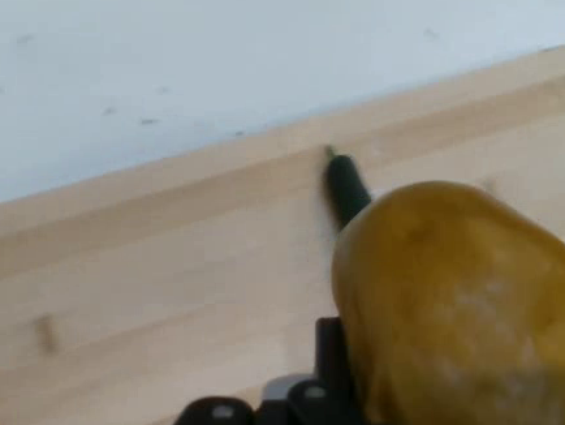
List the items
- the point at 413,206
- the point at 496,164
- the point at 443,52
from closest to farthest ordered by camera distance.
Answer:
the point at 413,206
the point at 496,164
the point at 443,52

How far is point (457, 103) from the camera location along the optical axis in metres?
0.477

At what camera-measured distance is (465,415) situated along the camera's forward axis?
138mm

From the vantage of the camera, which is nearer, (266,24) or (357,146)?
(357,146)

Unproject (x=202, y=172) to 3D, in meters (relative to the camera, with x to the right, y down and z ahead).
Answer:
(-0.045, -0.023, 0.449)

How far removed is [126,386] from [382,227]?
26.3 cm

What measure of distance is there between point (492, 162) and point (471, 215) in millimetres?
312

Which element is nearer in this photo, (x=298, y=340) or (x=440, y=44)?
(x=298, y=340)

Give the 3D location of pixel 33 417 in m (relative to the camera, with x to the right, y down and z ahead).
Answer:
(-0.119, 0.099, 0.384)

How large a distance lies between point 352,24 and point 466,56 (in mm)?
78

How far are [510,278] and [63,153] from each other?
366mm

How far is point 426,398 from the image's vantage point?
14.1 centimetres

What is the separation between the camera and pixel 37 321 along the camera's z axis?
1.333 ft

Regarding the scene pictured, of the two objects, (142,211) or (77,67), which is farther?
(77,67)

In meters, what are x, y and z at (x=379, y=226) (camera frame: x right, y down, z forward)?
(0.020, 0.003, 0.164)

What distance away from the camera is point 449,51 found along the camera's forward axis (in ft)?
1.675

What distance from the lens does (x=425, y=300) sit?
147mm

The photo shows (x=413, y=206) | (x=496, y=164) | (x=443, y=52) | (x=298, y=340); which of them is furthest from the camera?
(x=443, y=52)

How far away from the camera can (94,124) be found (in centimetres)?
47.9

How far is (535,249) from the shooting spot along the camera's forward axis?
0.156 metres

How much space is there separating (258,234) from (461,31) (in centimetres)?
20.4

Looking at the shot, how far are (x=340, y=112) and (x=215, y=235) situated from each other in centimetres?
10.8

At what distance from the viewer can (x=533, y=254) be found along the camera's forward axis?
154 mm
